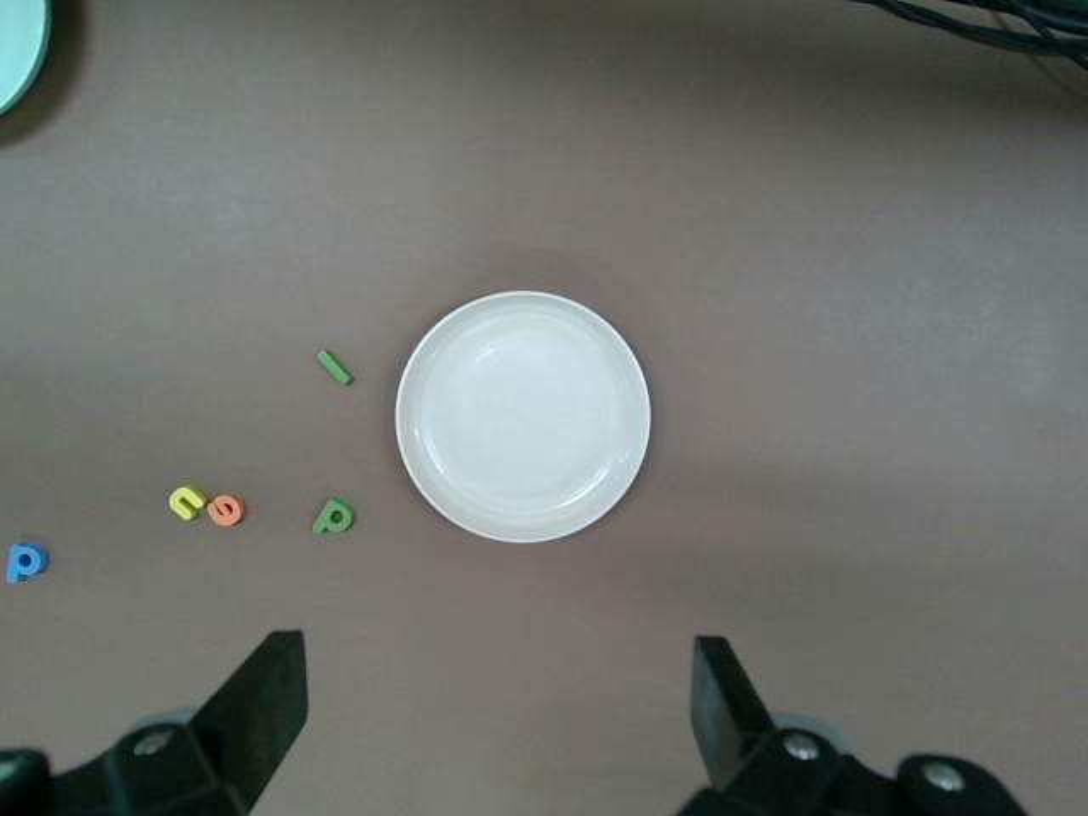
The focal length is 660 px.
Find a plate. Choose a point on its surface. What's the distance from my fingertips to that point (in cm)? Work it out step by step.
Where the fingertips would meet: pixel (504, 650), depth ≈ 16.4 cm
Plate: pixel (522, 398), depth ≈ 53.2 cm
Forward = object depth - fingertip depth = 53.2 - 16.4 = 36.8 cm
Right of the fingertips ≈ -1.0 cm
Down from the fingertips ≈ -6.9 cm
Total distance = √(forward² + right² + down²) = √(36.8² + (-1.0)² + (-6.9)²) = 37.5 cm
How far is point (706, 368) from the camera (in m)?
0.534
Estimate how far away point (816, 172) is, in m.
0.515
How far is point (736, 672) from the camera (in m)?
0.130
